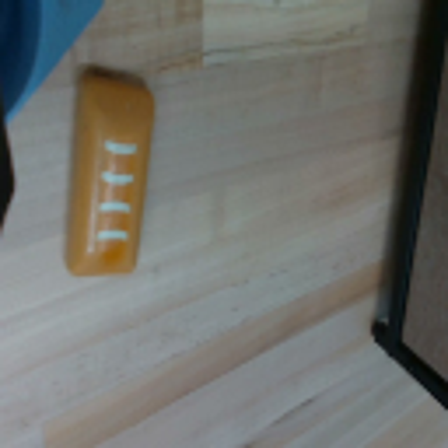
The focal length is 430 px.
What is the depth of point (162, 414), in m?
0.41
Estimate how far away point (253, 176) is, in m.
0.40
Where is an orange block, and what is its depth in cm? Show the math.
Position in the image: (110, 169)
Edge pixels: (70, 170), (144, 175)
Span in the image = sqrt((144 - 70)**2 + (175 - 170)**2) = 74 px
Physical span ~ 5.2 cm
Depth = focal length * physical span / span in the image = 430 * 5.2 / 74 = 30.2 cm
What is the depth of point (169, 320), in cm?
39.3
